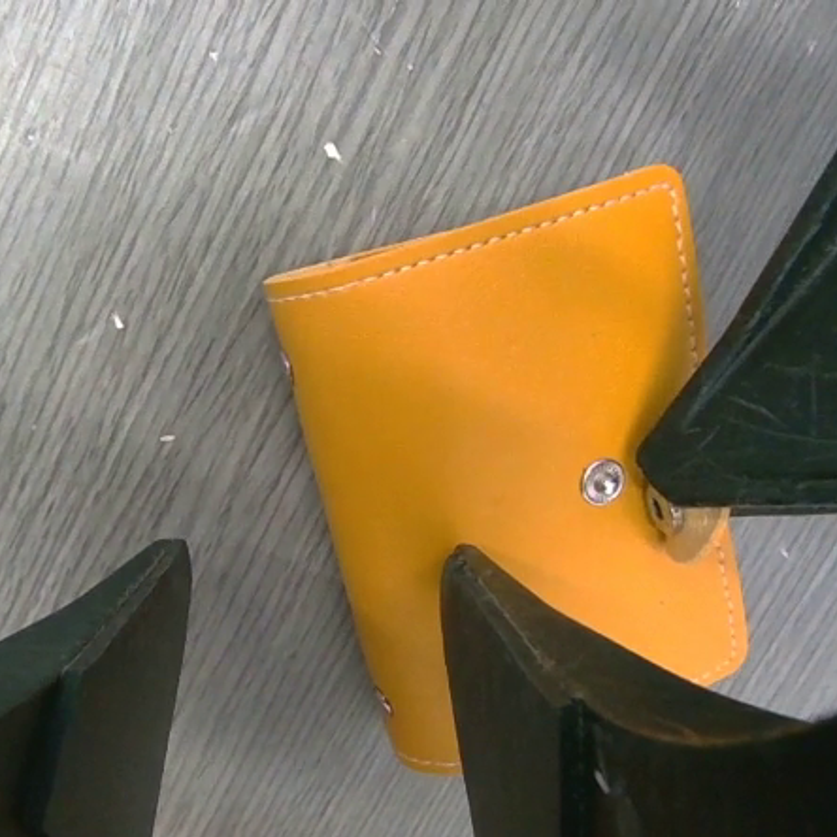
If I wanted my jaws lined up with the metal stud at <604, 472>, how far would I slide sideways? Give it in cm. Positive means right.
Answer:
+5.3
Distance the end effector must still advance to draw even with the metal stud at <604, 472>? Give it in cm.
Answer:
1.1
